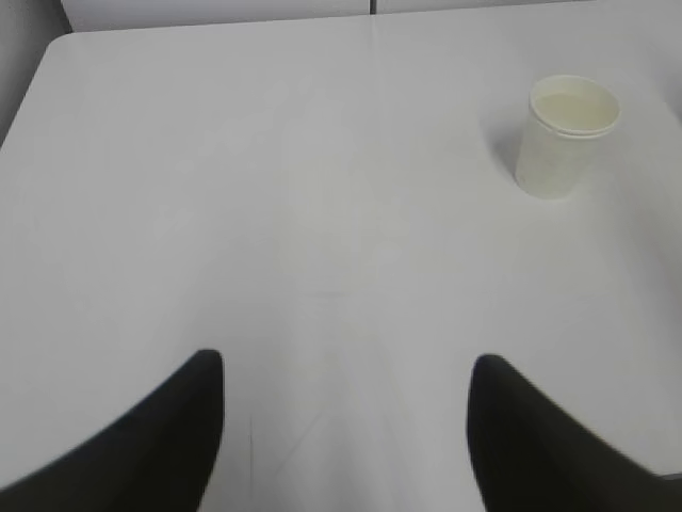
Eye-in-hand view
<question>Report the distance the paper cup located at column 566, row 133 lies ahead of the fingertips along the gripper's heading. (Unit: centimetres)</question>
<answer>approx. 30.2cm</answer>
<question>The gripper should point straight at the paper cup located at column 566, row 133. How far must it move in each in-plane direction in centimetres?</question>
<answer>16.7cm to the right, 0.3cm up</answer>
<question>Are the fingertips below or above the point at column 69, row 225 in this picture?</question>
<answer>below</answer>
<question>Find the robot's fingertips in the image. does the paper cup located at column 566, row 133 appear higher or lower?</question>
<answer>higher</answer>
